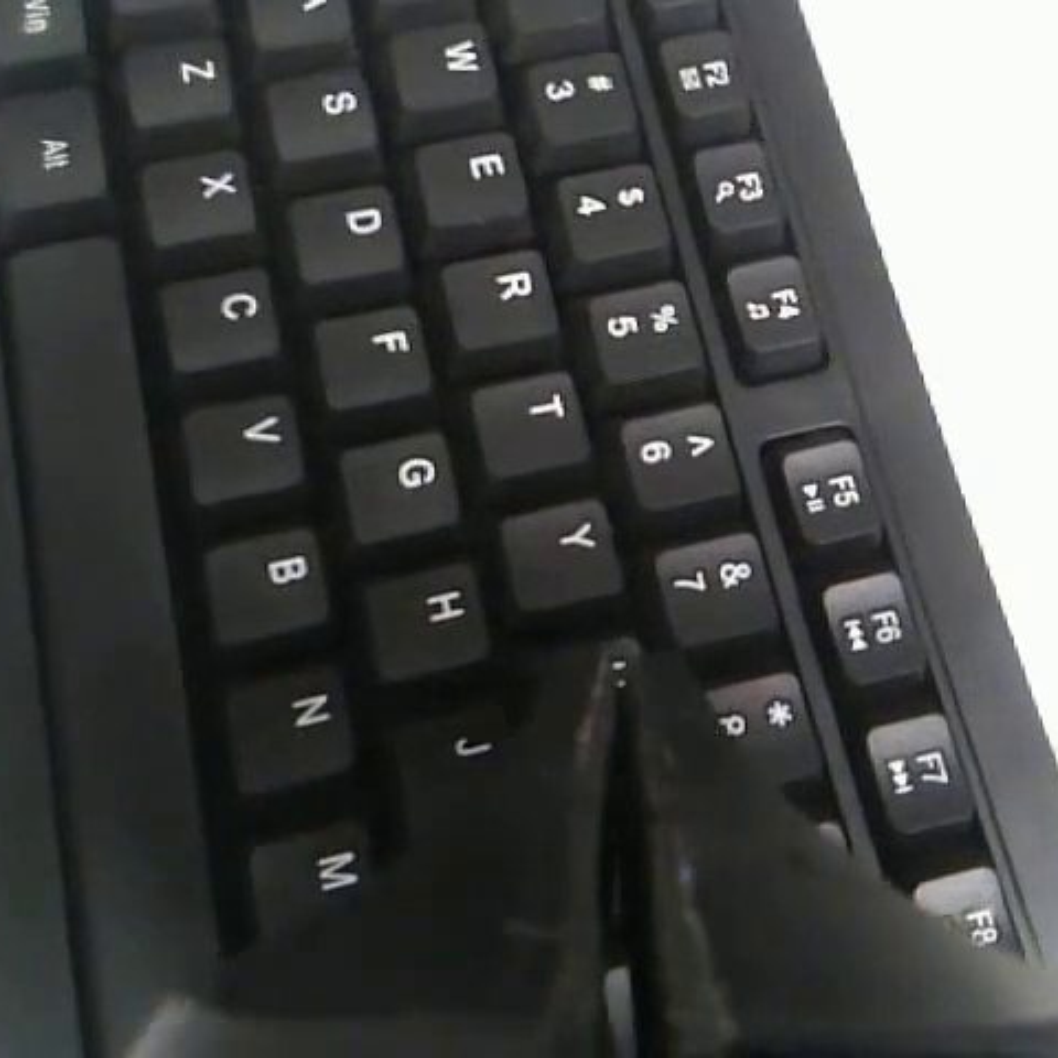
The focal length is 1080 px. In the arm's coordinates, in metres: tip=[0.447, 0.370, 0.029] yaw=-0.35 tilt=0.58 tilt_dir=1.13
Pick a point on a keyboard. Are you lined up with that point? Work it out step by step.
Keyboard: pixel (375, 351)
Where the gripper would land: (608, 783)
Gap right in the image ≈ -0.032 m
Gap up in the image ≈ 0.056 m
Image right, in the arm's axes = (cos(yaw), sin(yaw)) = (cos(-0.35), sin(-0.35)) = (0.939, -0.343)
Image up, in the arm's axes = (-sin(yaw), cos(yaw)) = (0.343, 0.939)
Move = gap right · image right + gap up · image up = -0.032 · (0.939, -0.343) + 0.056 · (0.343, 0.939) = (-0.011, 0.064) m
Target = tip + move = (0.447, 0.370) + (-0.011, 0.064) = (0.436, 0.434) m
Length of the move = √((-0.011)² + 0.064²) = 0.065 m
Lined up (within 0.02 m)? 0.065 ≥ 0.02, so no
